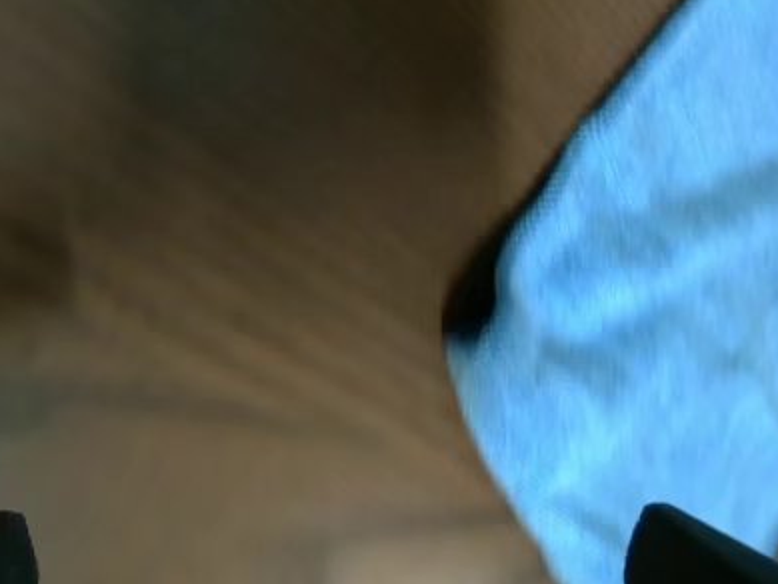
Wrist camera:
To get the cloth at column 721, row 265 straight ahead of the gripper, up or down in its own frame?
It's down.
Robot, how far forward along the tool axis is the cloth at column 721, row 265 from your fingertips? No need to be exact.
About 18 cm.
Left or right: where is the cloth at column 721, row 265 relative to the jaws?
I'd say right.
